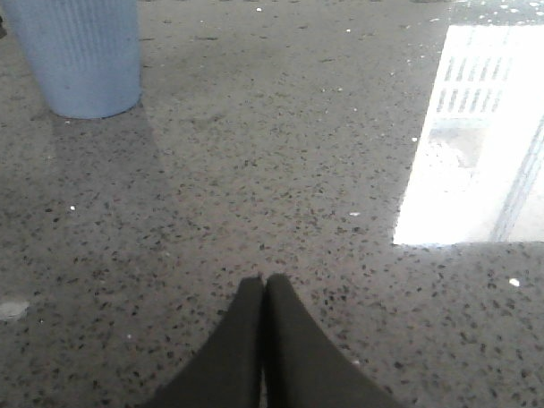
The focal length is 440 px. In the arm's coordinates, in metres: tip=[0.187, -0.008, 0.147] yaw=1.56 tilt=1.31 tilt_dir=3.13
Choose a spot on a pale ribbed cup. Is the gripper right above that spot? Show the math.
Pale ribbed cup: pixel (74, 29)
Where the gripper would land: (273, 378)
Error right in the picture ≈ -0.097 m
Error up in the picture ≈ 0.162 m
Picture right, in the arm's axes = (cos(yaw), sin(yaw)) = (cos(1.56), sin(1.56)) = (0.011, 1.000)
Picture up, in the arm's axes = (-sin(yaw), cos(yaw)) = (-1.000, 0.011)
Move = error right · picture right + error up · picture up = -0.097 · (0.011, 1.000) + 0.162 · (-1.000, 0.011) = (-0.163, -0.095) m
Goal = tip + move = (0.187, -0.008) + (-0.163, -0.095) = (0.024, -0.103) m
Distance to move = √((-0.163)² + (-0.095)²) = 0.189 m
Lined up (within 0.02 m)? 0.189 ≥ 0.02, so no
